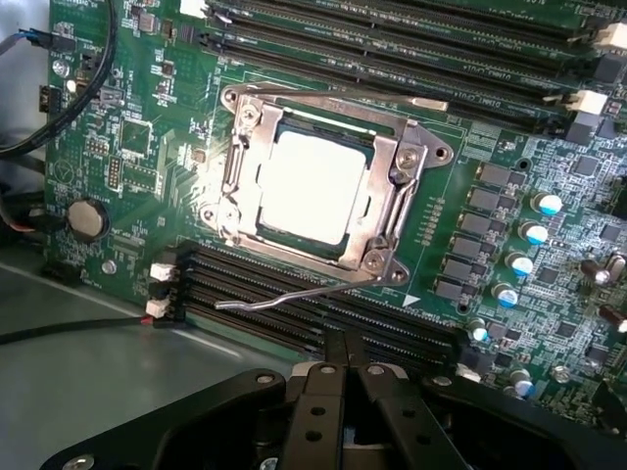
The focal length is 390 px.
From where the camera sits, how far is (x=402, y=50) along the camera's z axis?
14.9cm

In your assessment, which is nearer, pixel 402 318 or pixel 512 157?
pixel 512 157

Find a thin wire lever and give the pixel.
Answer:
(293, 295)

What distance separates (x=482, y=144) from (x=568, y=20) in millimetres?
50

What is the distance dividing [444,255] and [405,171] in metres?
0.041

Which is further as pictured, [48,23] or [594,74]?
[48,23]

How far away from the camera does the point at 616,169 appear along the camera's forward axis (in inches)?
5.73

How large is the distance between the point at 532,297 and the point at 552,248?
2.3 centimetres

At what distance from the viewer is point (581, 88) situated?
135 millimetres

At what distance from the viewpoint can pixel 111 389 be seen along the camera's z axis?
160 mm

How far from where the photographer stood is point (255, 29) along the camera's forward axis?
6.22 inches

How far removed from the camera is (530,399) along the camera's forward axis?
178 mm

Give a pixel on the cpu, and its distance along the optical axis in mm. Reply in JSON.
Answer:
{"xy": [311, 186], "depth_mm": 165}

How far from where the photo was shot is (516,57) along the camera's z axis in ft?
0.464

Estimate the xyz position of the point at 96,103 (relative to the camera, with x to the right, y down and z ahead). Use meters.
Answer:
(-0.105, -0.066, 0.185)

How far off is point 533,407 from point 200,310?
155 mm

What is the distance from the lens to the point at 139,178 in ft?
0.629

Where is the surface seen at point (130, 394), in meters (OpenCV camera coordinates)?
(-0.077, 0.065, 0.161)

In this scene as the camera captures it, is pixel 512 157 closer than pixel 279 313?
Yes
